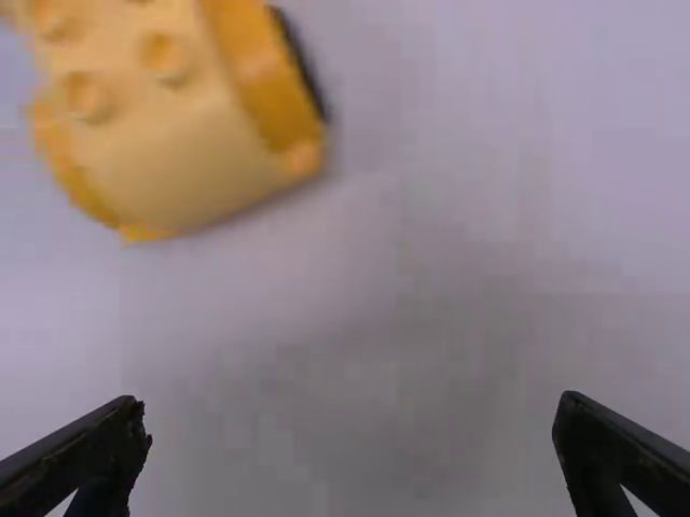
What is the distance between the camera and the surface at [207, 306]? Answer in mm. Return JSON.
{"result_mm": 118}

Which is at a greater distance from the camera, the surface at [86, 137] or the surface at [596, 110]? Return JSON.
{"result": "surface at [596, 110]"}

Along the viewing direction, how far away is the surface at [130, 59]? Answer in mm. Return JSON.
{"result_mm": 75}

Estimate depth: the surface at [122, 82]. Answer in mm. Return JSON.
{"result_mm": 75}

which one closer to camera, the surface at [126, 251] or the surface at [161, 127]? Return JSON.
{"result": "surface at [161, 127]"}

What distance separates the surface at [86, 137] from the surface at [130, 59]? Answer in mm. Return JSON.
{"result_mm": 16}

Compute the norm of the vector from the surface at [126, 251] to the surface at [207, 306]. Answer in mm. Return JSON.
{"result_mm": 28}

